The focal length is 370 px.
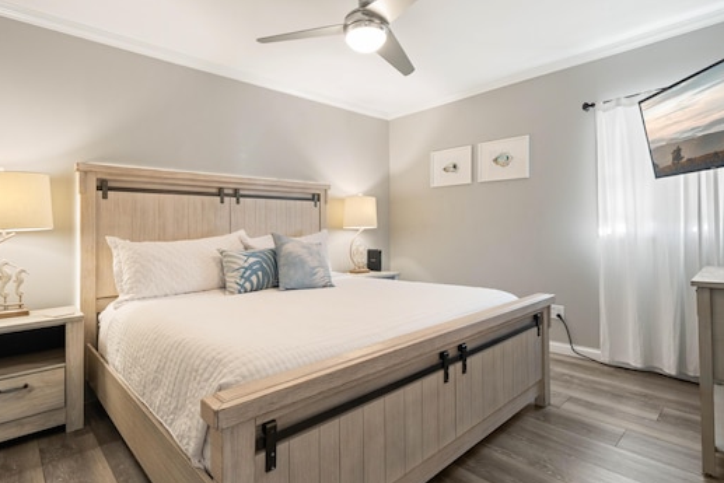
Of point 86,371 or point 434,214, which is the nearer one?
point 86,371

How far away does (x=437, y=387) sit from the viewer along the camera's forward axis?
66.2 inches

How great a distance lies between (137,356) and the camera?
172cm

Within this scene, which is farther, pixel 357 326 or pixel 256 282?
pixel 256 282

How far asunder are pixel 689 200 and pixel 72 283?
434cm

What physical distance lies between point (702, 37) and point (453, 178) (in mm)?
2132

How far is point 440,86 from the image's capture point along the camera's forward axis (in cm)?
376

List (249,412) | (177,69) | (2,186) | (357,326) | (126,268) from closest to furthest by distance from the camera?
(249,412)
(357,326)
(2,186)
(126,268)
(177,69)

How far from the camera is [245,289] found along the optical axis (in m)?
2.46

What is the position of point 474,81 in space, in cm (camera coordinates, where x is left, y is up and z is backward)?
(-110, 158, -367)

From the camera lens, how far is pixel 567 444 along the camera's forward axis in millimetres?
2004

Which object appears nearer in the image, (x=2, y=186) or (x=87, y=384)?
(x=2, y=186)

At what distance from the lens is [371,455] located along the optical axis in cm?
140

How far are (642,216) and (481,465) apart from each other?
229cm

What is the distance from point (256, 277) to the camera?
2.52 meters

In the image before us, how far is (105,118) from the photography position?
2.61 meters

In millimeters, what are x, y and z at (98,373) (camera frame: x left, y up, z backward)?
(1554, -773, -2194)

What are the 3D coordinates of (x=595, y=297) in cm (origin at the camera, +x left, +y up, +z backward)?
(-193, -46, -316)

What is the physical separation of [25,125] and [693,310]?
465 cm

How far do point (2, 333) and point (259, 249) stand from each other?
1.51 meters

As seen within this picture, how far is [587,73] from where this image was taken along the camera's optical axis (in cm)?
314

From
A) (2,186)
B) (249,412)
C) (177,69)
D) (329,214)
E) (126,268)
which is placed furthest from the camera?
(329,214)

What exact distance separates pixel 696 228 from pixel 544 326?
4.50ft
